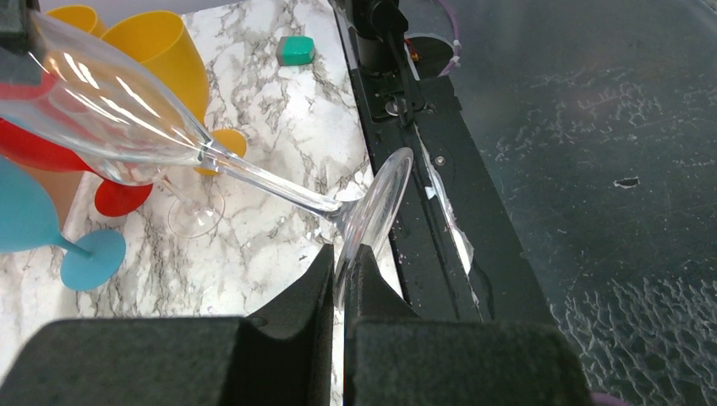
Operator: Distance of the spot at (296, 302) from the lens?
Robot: 8.7 centimetres.
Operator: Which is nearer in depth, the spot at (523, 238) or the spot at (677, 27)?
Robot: The spot at (523, 238).
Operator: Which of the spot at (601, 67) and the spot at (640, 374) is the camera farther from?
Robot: The spot at (601, 67).
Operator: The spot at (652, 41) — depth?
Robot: 49.0 centimetres.
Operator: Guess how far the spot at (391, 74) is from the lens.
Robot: 49.2 centimetres.
